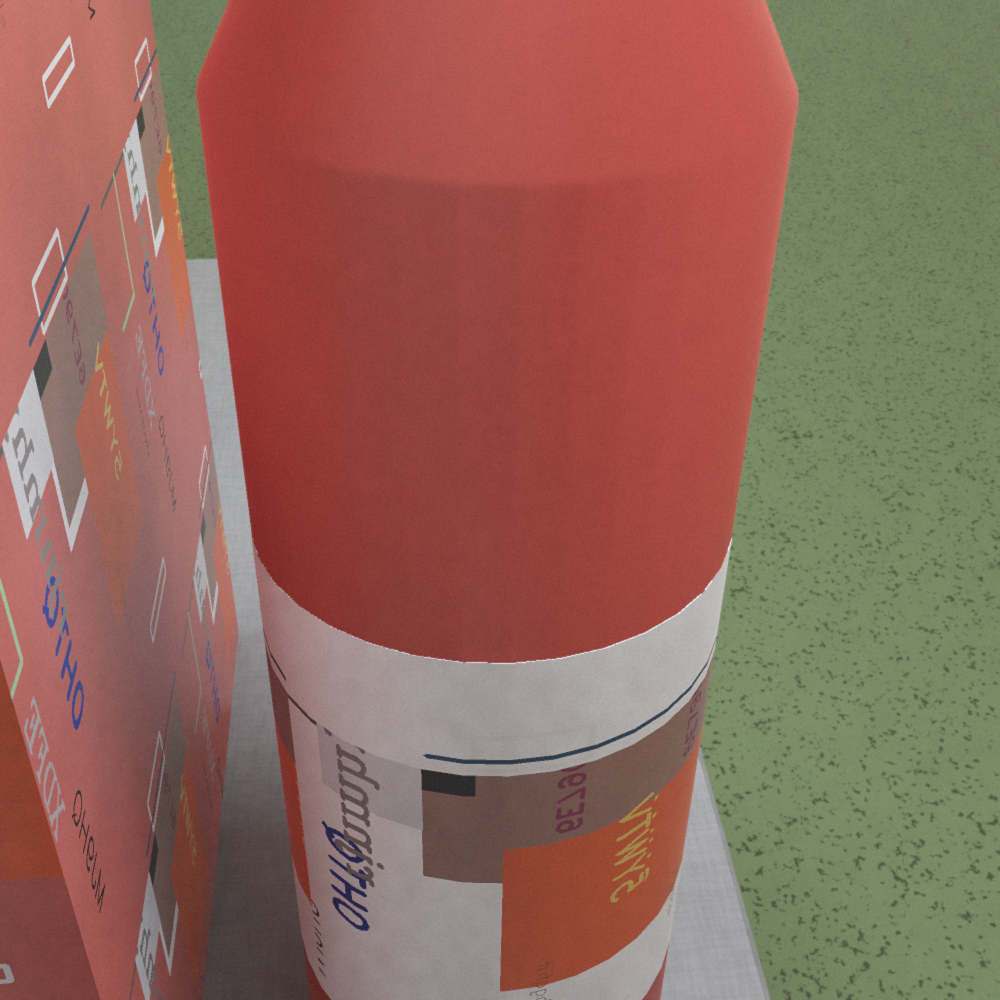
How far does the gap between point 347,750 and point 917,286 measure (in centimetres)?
229.6

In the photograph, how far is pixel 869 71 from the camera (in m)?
3.463

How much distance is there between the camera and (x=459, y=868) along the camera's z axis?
22.1 centimetres

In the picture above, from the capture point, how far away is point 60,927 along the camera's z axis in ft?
0.644

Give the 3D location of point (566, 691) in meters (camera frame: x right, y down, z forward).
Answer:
(0.011, 0.031, 0.198)

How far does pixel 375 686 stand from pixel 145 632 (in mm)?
84

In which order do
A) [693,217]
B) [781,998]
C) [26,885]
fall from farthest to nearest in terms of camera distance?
[781,998]
[26,885]
[693,217]

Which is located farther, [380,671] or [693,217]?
[380,671]

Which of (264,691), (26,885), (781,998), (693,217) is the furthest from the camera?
(781,998)

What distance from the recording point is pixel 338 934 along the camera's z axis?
251mm

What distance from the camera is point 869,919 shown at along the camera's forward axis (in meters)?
1.169

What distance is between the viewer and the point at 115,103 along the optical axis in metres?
0.259

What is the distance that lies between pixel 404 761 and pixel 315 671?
0.070ft

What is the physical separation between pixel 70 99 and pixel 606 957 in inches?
7.57

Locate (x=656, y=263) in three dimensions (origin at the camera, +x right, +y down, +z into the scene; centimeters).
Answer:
(2.0, -3.1, 15.9)

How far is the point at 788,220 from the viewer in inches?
101.13

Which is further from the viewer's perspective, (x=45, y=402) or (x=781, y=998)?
(x=781, y=998)

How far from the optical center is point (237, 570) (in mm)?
458

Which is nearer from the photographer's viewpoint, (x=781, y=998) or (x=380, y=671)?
(x=380, y=671)

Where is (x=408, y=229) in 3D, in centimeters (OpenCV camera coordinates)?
(-1.1, -3.3, 15.2)

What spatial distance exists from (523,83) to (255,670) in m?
0.301

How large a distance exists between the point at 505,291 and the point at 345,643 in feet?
0.231

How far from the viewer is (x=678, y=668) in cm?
21.2
